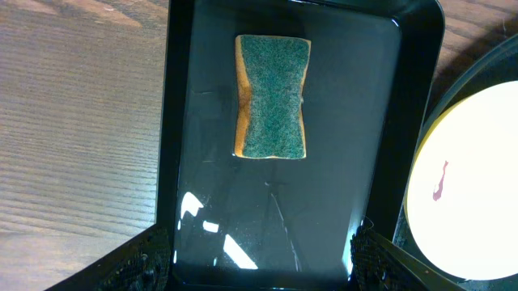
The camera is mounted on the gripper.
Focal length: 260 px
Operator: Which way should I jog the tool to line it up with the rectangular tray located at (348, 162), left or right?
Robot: right
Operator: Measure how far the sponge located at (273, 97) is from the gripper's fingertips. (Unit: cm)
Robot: 11.5 centimetres
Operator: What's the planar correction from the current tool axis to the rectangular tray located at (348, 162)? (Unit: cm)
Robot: 7.9 centimetres to the right; 4.5 centimetres down
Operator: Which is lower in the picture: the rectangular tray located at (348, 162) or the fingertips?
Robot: the fingertips
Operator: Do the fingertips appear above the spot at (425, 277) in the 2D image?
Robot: yes
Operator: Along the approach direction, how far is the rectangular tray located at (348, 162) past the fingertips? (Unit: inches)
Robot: 5.3 inches
